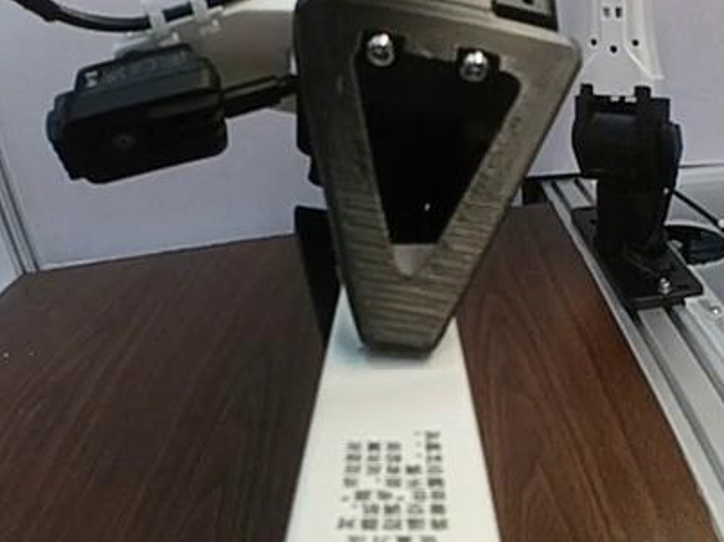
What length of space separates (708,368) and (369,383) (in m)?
0.34

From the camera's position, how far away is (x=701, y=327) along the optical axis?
39.6cm

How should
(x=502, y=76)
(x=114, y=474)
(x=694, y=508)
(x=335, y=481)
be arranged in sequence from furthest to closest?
(x=114, y=474)
(x=694, y=508)
(x=502, y=76)
(x=335, y=481)

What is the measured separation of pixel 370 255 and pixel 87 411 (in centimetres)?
40.5

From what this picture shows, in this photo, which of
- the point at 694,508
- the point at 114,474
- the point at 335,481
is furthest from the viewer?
the point at 114,474

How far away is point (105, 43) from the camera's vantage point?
2.228ft

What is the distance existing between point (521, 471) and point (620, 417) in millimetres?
74

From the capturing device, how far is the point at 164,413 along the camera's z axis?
16.65 inches

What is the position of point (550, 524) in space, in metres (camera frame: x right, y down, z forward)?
(0.095, 0.129, 0.278)

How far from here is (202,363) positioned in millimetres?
479

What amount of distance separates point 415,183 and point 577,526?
0.724 ft

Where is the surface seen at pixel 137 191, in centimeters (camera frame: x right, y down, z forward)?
(-29.6, -10.5, 75.7)

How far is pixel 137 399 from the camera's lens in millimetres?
447

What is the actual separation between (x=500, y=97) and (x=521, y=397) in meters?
0.28

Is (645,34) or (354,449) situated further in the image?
(645,34)

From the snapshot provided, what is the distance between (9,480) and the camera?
37.1 centimetres

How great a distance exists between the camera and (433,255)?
0.388 ft

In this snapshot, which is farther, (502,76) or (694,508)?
(694,508)

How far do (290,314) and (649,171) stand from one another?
1.071 feet

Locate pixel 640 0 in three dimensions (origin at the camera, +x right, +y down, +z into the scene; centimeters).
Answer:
(21.0, -20.6, 39.5)

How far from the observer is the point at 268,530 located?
30.8 centimetres

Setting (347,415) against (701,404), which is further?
(701,404)

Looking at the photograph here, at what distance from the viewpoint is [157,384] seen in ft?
1.51
